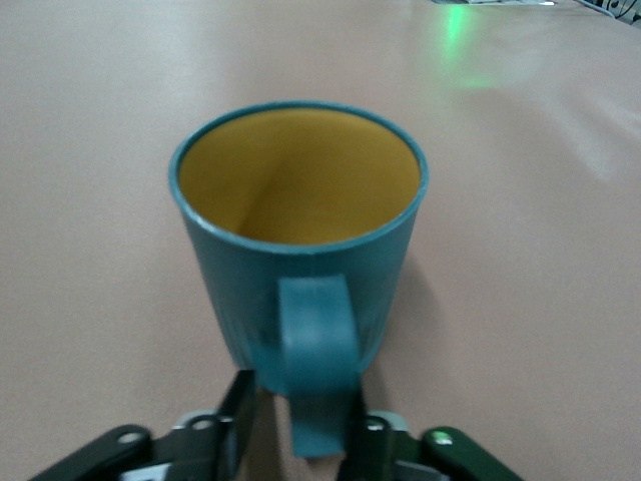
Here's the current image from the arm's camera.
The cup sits 187 mm from the camera.
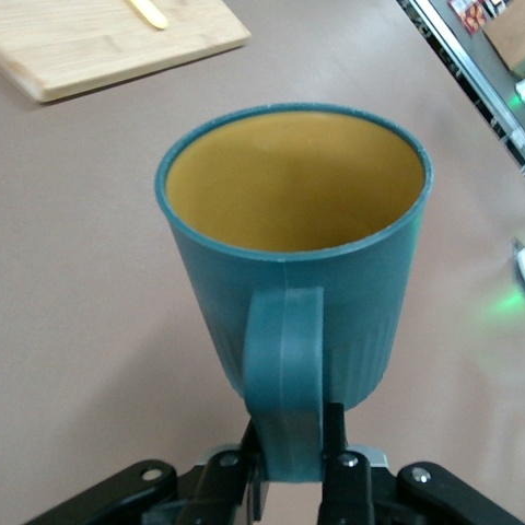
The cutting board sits 343 mm from the camera.
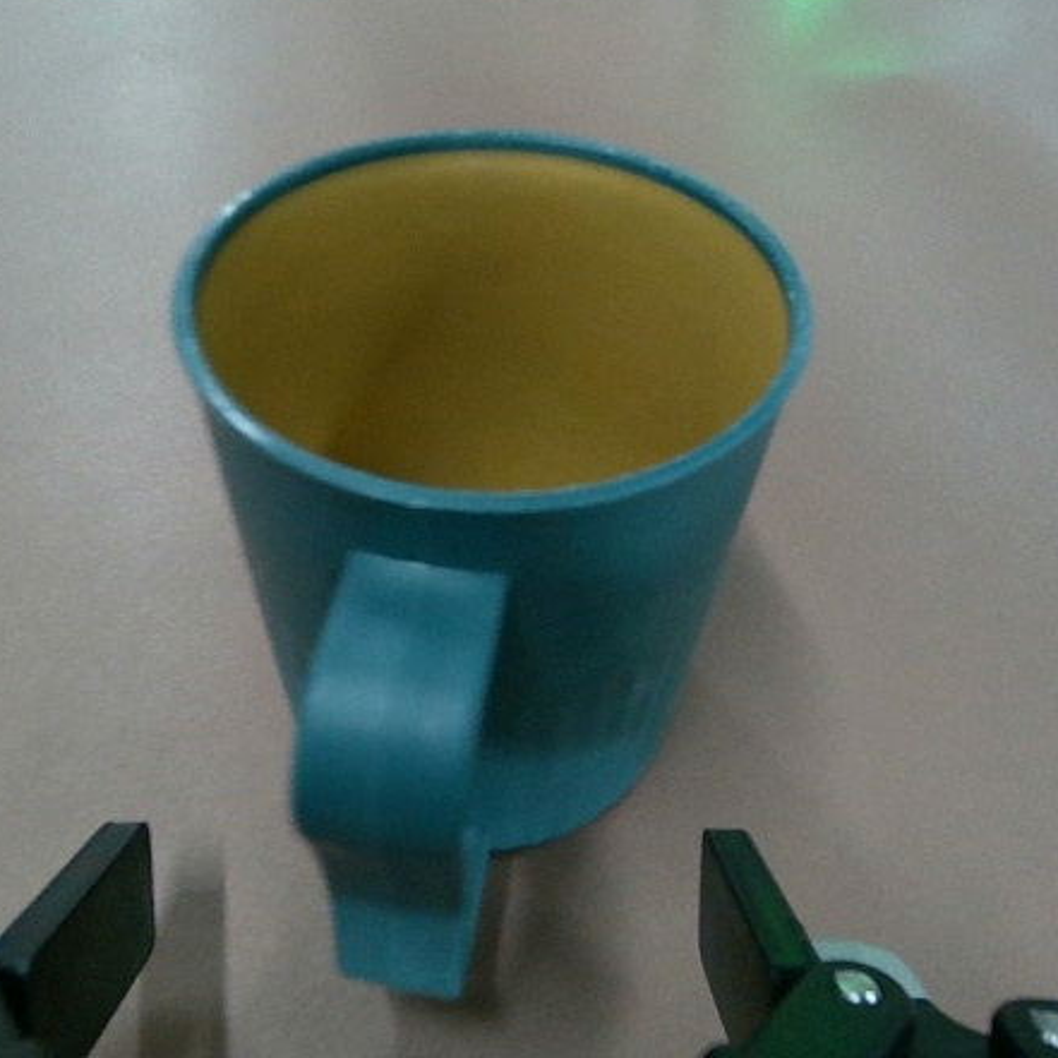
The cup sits 170 mm from the camera.
